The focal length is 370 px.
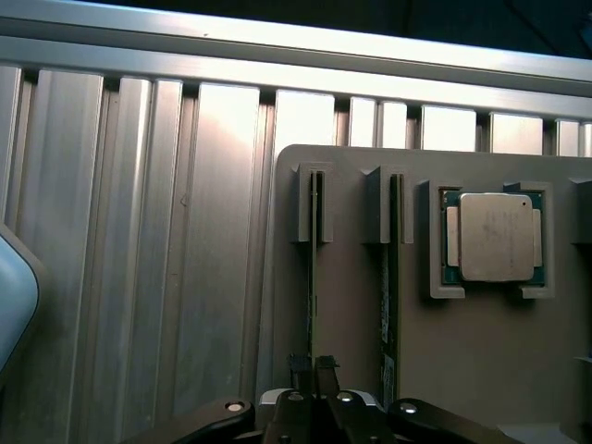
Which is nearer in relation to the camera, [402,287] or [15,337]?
[15,337]

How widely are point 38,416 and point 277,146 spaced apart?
0.175 metres

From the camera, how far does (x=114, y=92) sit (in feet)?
0.617

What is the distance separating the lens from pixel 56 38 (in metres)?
0.184

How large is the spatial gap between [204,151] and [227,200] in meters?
0.028

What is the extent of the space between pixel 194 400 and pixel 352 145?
0.500 ft

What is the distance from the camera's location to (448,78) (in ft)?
0.665

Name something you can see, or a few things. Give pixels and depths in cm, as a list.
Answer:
- ram [314,278]: 14.2 cm

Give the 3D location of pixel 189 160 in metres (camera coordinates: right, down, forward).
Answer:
(-0.055, -0.034, 0.188)

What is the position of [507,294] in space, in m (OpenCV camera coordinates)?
(0.110, 0.035, 0.187)

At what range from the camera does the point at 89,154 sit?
18.2 cm

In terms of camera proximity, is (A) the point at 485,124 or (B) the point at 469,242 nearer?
(B) the point at 469,242

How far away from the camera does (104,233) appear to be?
18.1cm

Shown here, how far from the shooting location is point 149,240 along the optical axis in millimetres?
183

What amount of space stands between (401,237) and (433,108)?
8.4 cm

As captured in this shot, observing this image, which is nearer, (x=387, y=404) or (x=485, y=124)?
(x=387, y=404)

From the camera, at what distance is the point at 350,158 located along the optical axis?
0.611 feet

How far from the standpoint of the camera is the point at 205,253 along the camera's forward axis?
184 millimetres
